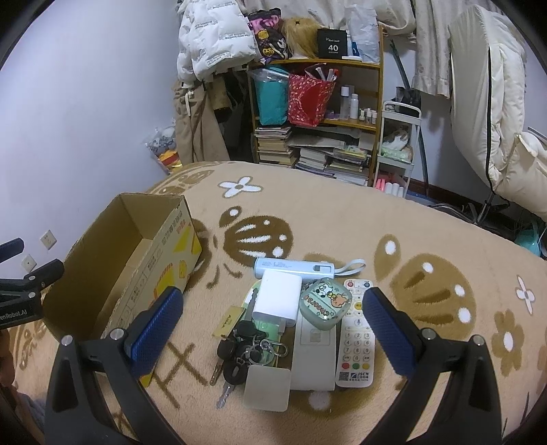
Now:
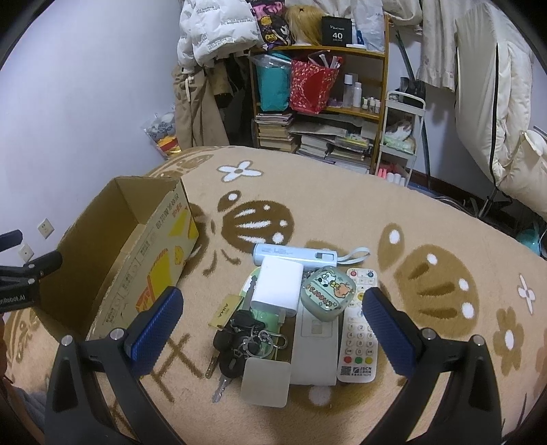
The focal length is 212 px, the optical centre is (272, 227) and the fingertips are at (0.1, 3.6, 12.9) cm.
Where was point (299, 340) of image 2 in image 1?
[298, 348]
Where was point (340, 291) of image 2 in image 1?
[336, 301]
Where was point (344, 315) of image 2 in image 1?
[341, 323]
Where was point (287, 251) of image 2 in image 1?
[286, 264]
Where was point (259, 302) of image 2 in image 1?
[261, 313]
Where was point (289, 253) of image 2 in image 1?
[288, 266]
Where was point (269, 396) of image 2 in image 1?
[271, 401]
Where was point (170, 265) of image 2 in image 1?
[174, 279]
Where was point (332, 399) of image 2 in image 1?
[332, 404]
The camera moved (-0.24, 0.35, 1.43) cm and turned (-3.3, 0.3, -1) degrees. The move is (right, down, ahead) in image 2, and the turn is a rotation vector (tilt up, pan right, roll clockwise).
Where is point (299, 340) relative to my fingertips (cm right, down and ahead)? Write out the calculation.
In image 1: (298, 348)
Lens distortion: too large to triangulate
Depth by eye ≈ 20.0 cm
Right of the camera ≈ 2.9 cm
Down from the camera ≈ 11.9 cm
From the fingertips = (right, down, depth) - fingertips = (2.9, 11.9, 20.0) - (0.1, 3.6, 12.9) = (2.8, 8.3, 7.1) cm
Between the fingers? no
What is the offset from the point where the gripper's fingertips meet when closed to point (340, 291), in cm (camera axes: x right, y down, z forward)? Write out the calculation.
In image 1: (336, 301)
Lens distortion: small
Corrected for the turn = (336, 301) rotated by (3.3, -0.3, 1) degrees = (332, 289)
Disparity in x = 332 - 340 = -8 px, too small to triangulate
Depth by eye ≈ 20.9 cm
Right of the camera ≈ 7.2 cm
Down from the camera ≈ 6.7 cm
From the fingertips = (right, down, depth) - fingertips = (7.2, 6.7, 20.9) - (0.1, 3.6, 12.9) = (7.1, 3.1, 8.0) cm
Between the fingers? no
